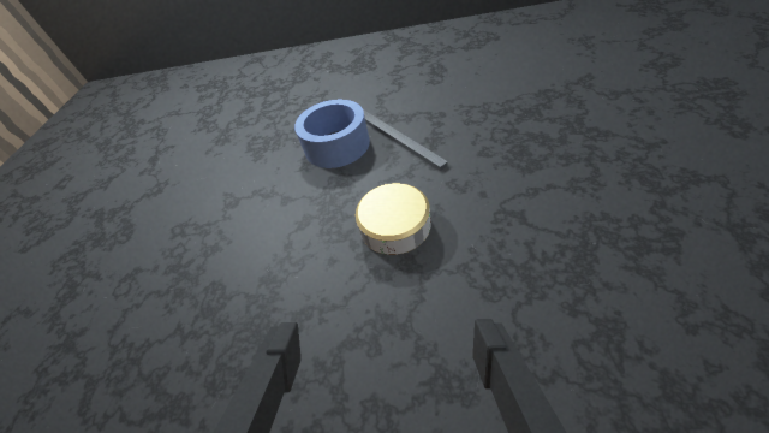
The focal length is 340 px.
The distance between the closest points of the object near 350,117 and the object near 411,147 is 1.4 centimeters.
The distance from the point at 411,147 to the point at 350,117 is 11.1 centimeters.
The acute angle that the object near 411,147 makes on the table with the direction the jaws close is 52 deg.
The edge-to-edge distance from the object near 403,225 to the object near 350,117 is 9.8 centimeters.
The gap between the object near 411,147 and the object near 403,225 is 6.6 centimeters.
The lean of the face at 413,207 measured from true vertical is 90 deg.
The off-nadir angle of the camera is 41 deg.
